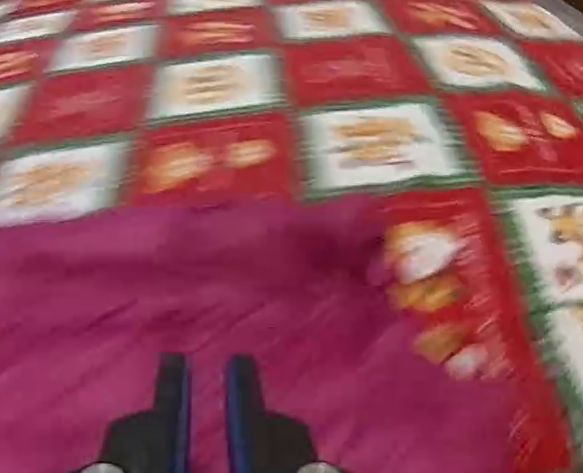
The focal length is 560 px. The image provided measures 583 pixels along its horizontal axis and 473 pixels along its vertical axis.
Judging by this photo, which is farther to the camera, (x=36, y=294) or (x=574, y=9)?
(x=574, y=9)

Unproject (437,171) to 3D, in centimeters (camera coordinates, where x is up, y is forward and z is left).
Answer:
(3.0, 25.7, -7.0)

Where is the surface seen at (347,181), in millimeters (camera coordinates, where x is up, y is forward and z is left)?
(25, 256, -26)

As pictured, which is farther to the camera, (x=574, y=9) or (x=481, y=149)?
(x=574, y=9)

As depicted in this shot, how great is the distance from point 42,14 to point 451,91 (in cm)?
40.1

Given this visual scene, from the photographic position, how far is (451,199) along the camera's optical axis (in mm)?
242

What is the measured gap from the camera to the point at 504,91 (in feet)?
1.029

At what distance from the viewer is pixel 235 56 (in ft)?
1.194

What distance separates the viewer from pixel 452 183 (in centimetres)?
25.0

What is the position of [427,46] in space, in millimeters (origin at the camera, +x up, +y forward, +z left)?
(129, 361, -97)

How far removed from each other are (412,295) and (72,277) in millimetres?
119

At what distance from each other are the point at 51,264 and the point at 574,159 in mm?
249

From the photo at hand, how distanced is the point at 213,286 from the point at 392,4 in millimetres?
354

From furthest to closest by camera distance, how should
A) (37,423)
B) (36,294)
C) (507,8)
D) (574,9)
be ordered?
(574,9) > (507,8) > (36,294) > (37,423)

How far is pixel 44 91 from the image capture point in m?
0.348

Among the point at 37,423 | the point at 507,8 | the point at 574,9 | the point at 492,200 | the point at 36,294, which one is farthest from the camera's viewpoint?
the point at 574,9

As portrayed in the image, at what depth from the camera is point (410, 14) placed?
0.405 m

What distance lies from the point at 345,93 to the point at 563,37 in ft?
0.663

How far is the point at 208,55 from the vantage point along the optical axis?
0.368 m

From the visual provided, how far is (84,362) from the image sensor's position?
0.137m

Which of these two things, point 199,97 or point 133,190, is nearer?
point 133,190

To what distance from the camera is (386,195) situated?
0.246 metres

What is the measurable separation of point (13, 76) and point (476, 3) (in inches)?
15.01
